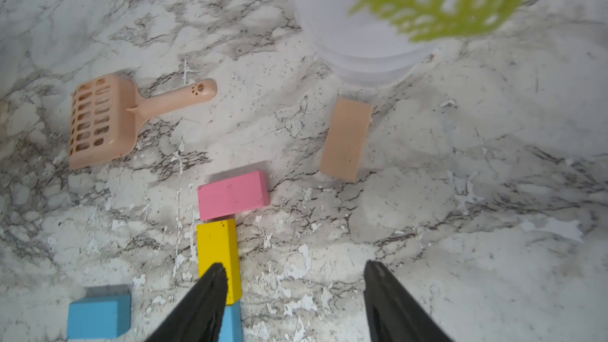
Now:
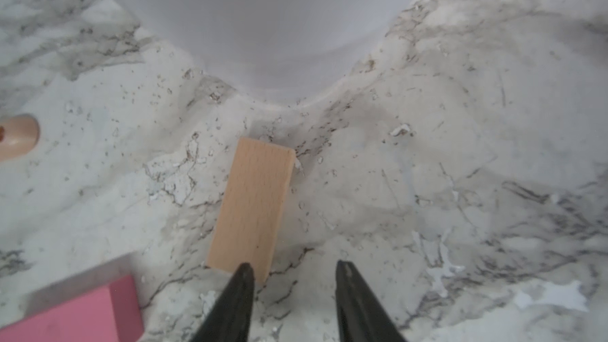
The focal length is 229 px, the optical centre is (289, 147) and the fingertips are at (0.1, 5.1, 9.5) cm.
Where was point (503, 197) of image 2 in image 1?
[523, 156]
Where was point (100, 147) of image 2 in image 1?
[249, 100]
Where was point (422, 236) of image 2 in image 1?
[454, 174]
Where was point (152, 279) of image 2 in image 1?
[275, 176]
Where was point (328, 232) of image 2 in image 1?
[387, 163]
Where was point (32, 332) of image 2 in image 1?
[219, 188]
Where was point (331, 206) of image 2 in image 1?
[390, 148]
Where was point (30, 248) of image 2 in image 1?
[211, 151]
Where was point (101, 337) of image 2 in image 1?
[254, 195]
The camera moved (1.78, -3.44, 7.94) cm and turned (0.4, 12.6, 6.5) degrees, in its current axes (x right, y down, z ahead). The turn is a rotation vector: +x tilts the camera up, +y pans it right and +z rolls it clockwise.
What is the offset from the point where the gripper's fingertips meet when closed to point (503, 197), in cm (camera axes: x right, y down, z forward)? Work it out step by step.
Match in image 1: (523, 156)
Lens distortion: small
With the camera's turn undone = (523, 156) rotated by (-0.4, -12.6, -6.5) degrees = (438, 136)
Shift in x = 438 - 503 = -65 px
Pixels from centre = 438 - 289 = 149 px
Depth = (focal length * move right - pixels from centre * move ahead) / shift = (229 * 1.78 - 149 * 7.94) / (-65) = (407.62 - 1183.06) / (-65) = -775.44 / (-65) = 11.9 cm
Right of the camera = (x - centre x) * depth / focal length = (503 - 289) * 11.9 / 229 = 11.1 cm
Down from the camera = (y - centre y) * depth / focal length = (197 - 147) * 11.9 / 229 = 2.6 cm
From the fingertips = (right, down, depth) - fingertips = (11.1, 2.6, 11.9) - (0.1, 5.1, 9.5) = (11.0, -2.5, 2.4) cm
Between the fingers? no
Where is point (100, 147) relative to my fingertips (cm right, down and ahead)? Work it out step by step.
Match in image 1: (249, 100)
Lens distortion: small
With the camera's turn undone = (249, 100) rotated by (-0.4, -12.6, -6.5) degrees = (189, 107)
Shift in x = 189 - 100 = 89 px
Pixels from centre = 189 - 289 = -100 px
Depth = (focal length * move right - pixels from centre * move ahead) / shift = (229 * 1.78 - (-100) * 7.94) / 89 = (407.62 - (-794)) / 89 = 1201.62 / 89 = 13.5 cm
Right of the camera = (x - centre x) * depth / focal length = (100 - 289) * 13.5 / 229 = -11.1 cm
Down from the camera = (y - centre y) * depth / focal length = (147 - 147) * 13.5 / 229 = 0.0 cm
From the fingertips = (right, down, depth) - fingertips = (-11.1, 0.0, 13.5) - (0.1, 5.1, 9.5) = (-11.2, -5.1, 4.0) cm
Between the fingers? no
